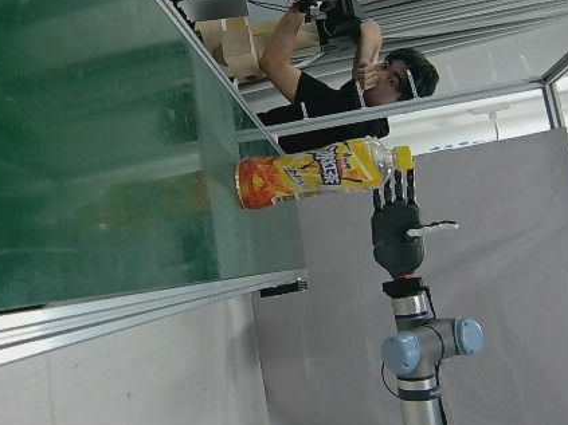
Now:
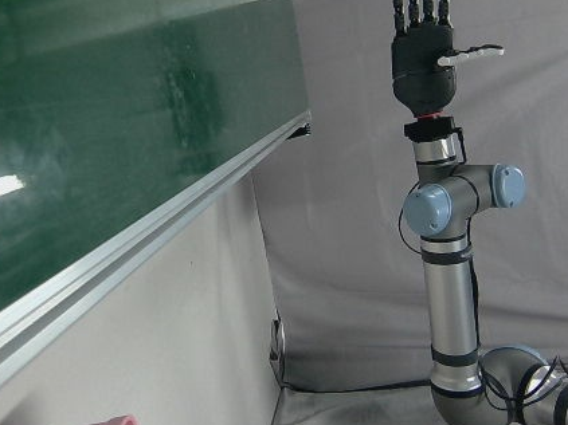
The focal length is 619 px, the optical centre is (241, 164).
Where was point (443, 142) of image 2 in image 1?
[415, 299]
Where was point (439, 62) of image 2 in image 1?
[409, 233]
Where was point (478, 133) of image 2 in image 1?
[451, 297]
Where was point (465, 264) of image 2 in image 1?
[434, 402]
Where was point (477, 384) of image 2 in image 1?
out of view
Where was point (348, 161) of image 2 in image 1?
[340, 319]
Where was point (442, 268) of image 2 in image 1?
[415, 405]
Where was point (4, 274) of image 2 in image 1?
[163, 274]
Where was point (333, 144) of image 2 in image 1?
[327, 303]
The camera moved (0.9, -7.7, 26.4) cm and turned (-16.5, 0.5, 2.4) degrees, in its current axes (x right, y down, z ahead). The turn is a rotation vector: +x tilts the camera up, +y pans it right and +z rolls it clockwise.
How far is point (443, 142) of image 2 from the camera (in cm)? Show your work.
In image 1: (415, 299)
Lens distortion: small
Without the rotation = (415, 299) rotated by (16.5, -0.5, -2.4) degrees = (408, 111)
Disparity in x = 408 - 443 = -35 px
Pixels from centre = 408 - 241 = 167 px
Depth = (focal length · move right - pixels from centre · move ahead) / disparity = (619 · 0.9 - 167 · 26.4) / (-35) = (557.1 - 4408.8) / (-35) = -3851.7 / (-35) = 110.0 cm
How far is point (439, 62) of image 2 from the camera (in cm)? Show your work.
In image 1: (409, 233)
Lens distortion: small
Without the rotation = (409, 233) rotated by (16.5, -0.5, -2.4) degrees = (404, 46)
Disparity in x = 404 - 439 = -35 px
Pixels from centre = 404 - 241 = 163 px
Depth = (focal length · move right - pixels from centre · move ahead) / disparity = (619 · 0.9 - 163 · 26.4) / (-35) = (557.1 - 4303.2) / (-35) = -3746.1 / (-35) = 107.0 cm
